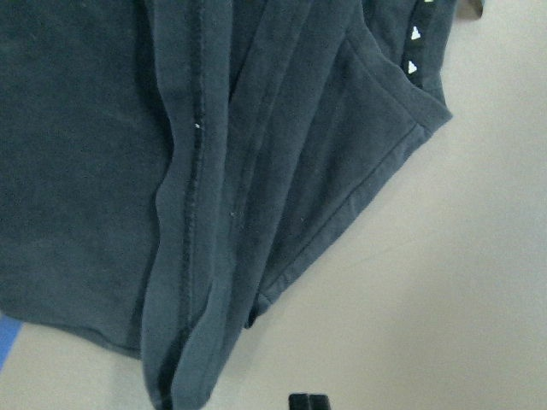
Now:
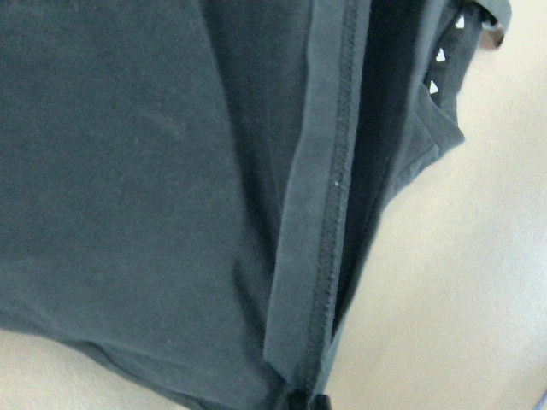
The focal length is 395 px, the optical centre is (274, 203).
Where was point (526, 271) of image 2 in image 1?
out of view
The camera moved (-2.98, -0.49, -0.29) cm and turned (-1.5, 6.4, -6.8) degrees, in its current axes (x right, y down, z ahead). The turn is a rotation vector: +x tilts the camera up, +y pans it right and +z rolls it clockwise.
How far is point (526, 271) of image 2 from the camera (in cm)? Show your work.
Same point in image 1: out of view, so can't triangulate
Depth by eye ≈ 29.0 cm
